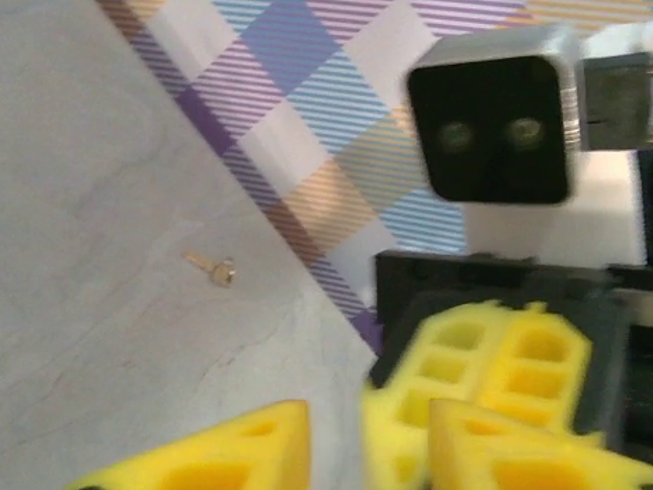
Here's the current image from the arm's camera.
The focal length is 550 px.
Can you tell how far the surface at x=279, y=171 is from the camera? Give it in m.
Approximately 0.678m.
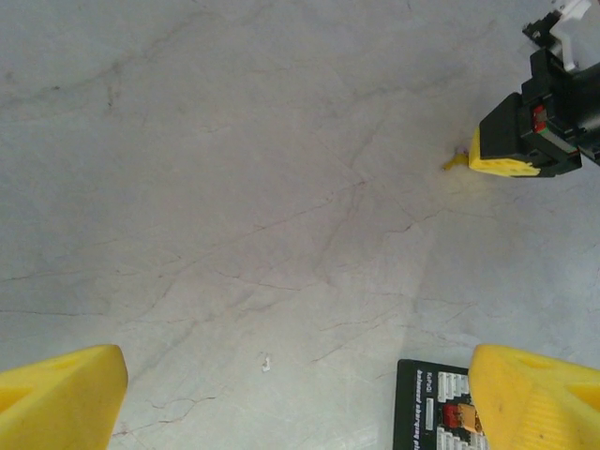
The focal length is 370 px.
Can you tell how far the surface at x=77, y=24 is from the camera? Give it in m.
Approximately 0.253m.
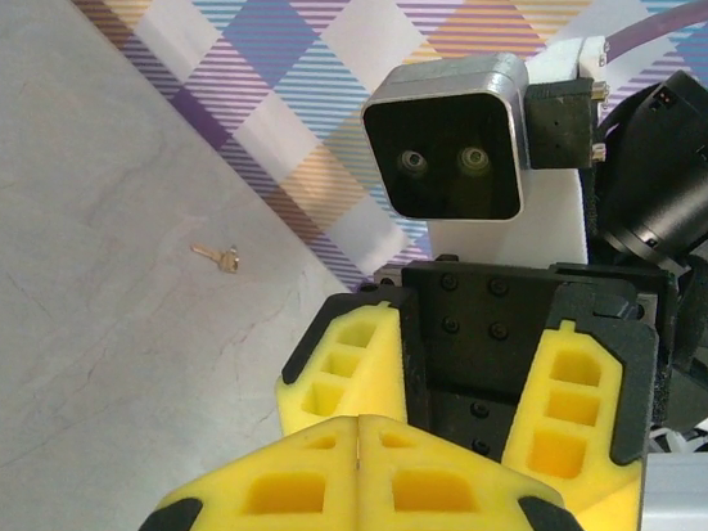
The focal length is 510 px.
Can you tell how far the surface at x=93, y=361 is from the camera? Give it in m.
Approximately 0.353m.
